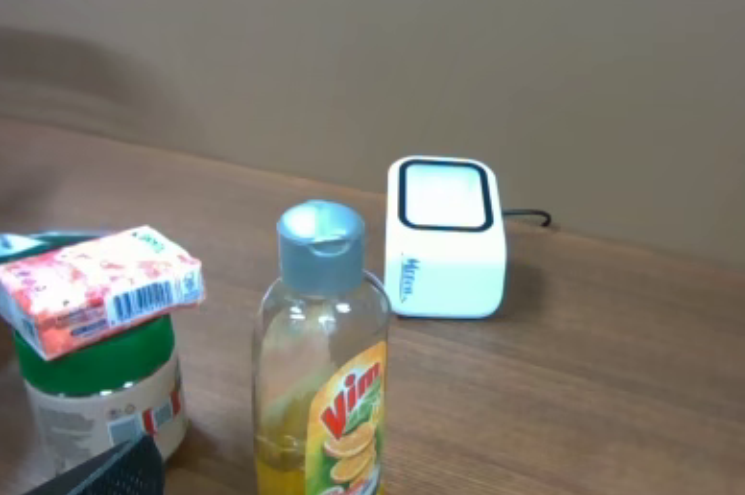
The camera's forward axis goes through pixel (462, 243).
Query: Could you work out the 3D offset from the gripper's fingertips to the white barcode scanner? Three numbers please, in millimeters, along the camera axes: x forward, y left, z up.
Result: (363, 13, 40)
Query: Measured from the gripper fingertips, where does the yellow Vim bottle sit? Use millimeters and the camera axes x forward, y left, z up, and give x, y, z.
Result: (140, 52, -26)
